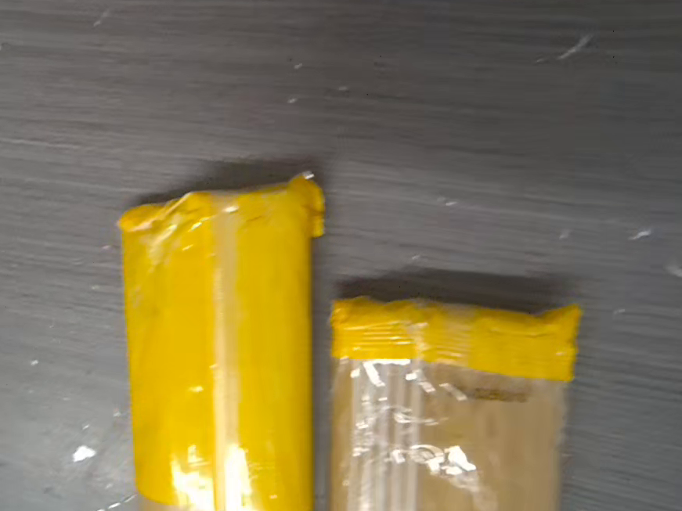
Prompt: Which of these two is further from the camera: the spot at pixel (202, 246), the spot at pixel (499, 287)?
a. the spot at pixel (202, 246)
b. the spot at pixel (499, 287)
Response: b. the spot at pixel (499, 287)

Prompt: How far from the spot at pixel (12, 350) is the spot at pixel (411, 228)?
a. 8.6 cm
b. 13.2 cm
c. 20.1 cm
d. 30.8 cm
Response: c. 20.1 cm

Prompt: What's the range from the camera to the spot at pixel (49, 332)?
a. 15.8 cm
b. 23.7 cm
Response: b. 23.7 cm

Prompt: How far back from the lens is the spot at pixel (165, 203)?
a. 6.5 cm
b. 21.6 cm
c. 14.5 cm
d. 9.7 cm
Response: b. 21.6 cm

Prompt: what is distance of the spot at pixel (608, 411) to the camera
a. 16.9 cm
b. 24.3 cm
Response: b. 24.3 cm

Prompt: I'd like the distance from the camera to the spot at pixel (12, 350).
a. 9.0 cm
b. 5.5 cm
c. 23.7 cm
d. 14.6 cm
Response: c. 23.7 cm

